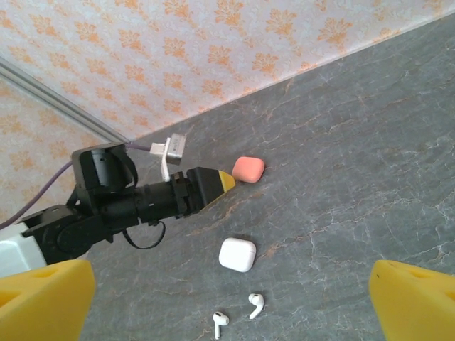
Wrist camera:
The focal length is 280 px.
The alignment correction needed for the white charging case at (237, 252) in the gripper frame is 0.01 meters right and 0.22 meters down.
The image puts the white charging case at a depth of 0.41 meters.
